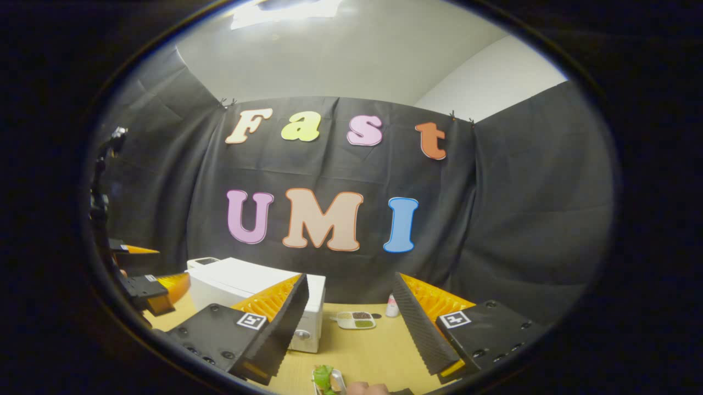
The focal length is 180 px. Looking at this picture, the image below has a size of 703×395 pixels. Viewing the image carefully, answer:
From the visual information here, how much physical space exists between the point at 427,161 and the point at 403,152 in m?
0.143

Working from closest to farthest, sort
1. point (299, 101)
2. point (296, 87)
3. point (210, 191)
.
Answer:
point (210, 191), point (299, 101), point (296, 87)

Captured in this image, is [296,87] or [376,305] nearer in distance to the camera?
[376,305]

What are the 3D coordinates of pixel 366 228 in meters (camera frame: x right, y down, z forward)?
(0.068, 0.151, 0.845)

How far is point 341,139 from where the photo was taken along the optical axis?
35.37 inches

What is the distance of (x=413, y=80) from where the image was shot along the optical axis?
4.683ft

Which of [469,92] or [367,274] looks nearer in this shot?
[367,274]

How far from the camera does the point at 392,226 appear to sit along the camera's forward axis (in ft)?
2.793

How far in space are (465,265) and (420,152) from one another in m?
0.757

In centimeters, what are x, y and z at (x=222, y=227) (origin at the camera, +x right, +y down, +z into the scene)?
(-68.5, 15.7, 72.7)

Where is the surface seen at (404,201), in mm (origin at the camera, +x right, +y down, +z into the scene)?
(267, 2, 867)

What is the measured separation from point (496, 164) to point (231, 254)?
4.938ft

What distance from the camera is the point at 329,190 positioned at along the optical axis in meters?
0.860

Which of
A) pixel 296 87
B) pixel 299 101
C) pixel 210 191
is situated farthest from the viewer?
pixel 296 87

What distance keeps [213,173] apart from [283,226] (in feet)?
1.758

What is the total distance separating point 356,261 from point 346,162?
1.877 feet

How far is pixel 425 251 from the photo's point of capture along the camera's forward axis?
2.708 feet

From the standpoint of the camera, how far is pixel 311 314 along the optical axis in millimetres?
344

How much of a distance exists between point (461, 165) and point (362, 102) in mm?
743

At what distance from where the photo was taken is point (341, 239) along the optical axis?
83.0cm

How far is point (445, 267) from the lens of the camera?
0.818 meters

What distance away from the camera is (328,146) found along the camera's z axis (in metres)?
0.887
